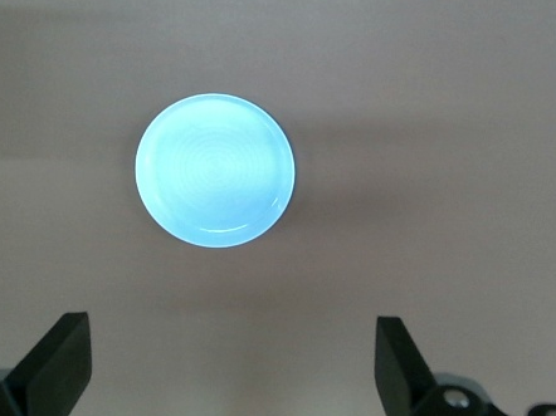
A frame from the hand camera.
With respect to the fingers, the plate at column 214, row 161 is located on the left.
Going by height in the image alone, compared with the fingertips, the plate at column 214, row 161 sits higher.
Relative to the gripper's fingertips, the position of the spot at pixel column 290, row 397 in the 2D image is lower.
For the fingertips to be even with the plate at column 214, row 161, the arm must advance 423 millimeters.
